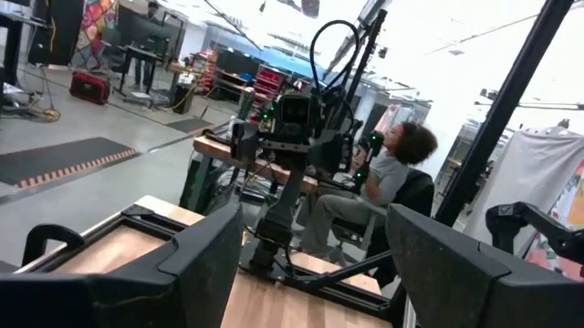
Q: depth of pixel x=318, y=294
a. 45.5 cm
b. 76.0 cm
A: b
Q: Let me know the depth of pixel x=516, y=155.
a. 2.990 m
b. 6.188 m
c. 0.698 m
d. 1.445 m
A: a
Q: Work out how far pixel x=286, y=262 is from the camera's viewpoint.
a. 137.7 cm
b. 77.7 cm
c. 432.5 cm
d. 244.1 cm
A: b
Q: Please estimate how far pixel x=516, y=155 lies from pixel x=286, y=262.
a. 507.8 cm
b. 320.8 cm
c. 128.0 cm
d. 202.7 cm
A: b
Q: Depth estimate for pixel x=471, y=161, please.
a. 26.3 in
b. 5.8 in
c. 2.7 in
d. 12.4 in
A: a
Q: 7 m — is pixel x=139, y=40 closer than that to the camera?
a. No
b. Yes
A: b
